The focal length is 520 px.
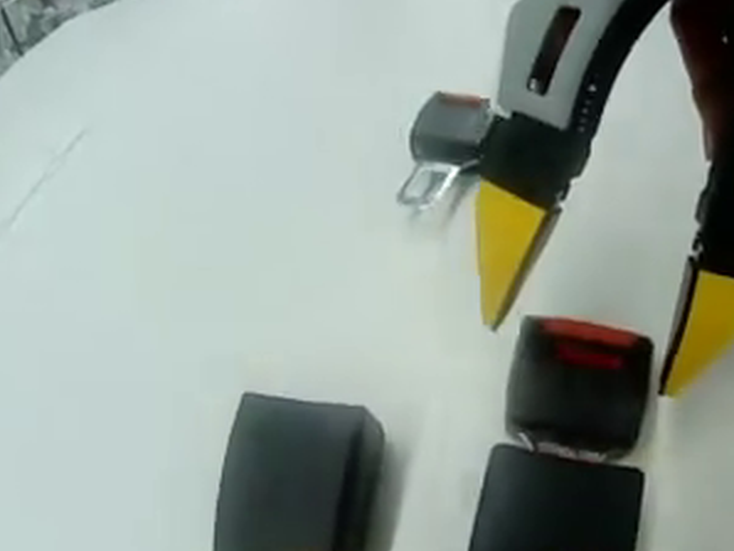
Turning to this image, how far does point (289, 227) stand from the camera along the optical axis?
270mm

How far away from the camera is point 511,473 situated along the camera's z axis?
145mm

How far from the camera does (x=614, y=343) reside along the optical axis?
162 mm

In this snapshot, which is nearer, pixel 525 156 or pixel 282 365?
pixel 525 156

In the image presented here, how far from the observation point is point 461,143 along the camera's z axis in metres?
0.265

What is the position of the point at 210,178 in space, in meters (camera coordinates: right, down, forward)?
(-0.099, -0.061, 0.314)

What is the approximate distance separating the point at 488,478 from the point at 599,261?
121mm

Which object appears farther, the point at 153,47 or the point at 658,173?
the point at 153,47

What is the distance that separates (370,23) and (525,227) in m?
0.352

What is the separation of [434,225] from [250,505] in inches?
6.10

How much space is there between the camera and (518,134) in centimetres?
14.1

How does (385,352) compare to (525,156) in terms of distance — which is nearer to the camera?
(525,156)

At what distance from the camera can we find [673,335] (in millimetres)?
139

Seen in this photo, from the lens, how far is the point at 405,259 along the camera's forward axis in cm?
24.1

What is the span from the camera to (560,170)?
0.453 ft

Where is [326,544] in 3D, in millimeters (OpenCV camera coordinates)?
(-15, 83, 147)

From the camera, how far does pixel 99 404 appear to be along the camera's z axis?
0.225m

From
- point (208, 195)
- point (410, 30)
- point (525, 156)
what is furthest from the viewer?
point (410, 30)

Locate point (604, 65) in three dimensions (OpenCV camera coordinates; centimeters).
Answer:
(6.4, -6.1, 12.8)

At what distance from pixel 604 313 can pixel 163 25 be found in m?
0.609

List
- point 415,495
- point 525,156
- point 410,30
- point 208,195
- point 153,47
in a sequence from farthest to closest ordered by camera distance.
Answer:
point 153,47 → point 410,30 → point 208,195 → point 415,495 → point 525,156

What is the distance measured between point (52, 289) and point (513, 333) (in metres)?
0.272

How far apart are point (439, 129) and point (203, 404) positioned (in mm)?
182
